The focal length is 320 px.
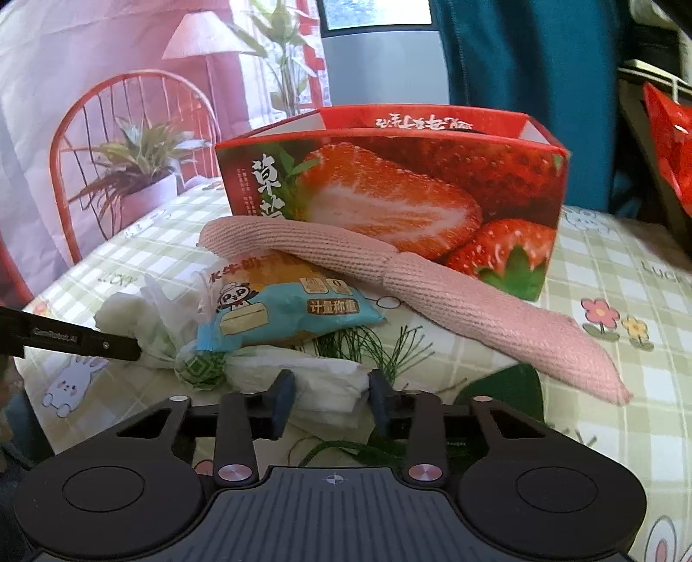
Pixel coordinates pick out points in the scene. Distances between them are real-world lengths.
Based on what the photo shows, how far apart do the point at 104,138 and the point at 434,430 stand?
65.7cm

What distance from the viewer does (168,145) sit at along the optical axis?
55.4cm

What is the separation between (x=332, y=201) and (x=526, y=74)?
14.45 inches

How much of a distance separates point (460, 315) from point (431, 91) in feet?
6.269

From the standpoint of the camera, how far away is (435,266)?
211mm

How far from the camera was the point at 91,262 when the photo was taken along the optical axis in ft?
1.385

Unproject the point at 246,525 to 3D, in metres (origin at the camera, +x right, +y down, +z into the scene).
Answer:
(-0.014, 0.036, 0.042)

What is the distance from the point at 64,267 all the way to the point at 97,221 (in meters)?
0.106

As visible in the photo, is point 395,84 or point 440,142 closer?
point 440,142

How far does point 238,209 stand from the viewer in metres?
0.309

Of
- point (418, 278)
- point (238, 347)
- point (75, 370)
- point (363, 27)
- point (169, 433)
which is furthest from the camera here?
point (363, 27)

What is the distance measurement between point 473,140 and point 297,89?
2.799 ft

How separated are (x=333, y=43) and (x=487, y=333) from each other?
206.3 centimetres

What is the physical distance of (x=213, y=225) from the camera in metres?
0.292

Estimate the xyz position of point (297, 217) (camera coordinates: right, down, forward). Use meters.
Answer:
(-0.030, -0.076, 0.282)

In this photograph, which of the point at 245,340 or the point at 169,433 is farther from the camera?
the point at 245,340

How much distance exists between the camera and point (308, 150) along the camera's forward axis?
23.5 centimetres

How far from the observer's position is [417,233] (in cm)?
23.9

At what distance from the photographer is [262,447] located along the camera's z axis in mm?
170

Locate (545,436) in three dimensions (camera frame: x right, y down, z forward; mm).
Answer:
(52, 33, 61)

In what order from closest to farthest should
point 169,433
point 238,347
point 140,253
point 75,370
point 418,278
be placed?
point 169,433, point 238,347, point 418,278, point 75,370, point 140,253

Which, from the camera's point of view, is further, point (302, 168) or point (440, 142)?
point (302, 168)

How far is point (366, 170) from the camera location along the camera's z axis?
0.737ft
